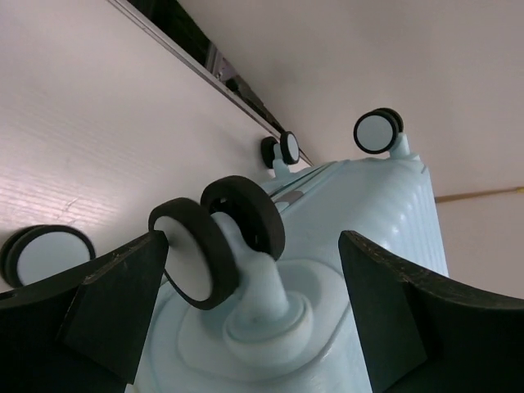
**What is the fingertip distance to the black-and-white caster wheel seen at (375, 133)? Measure in meters.**
around 0.30 m

**how far do the fingers have to go forward to get to the black wheel seen at (268, 143)
Measure in meters.**
around 0.33 m

**What direction, left or right, puts the gripper in line with the black wheel seen at (268, 143)?**
right

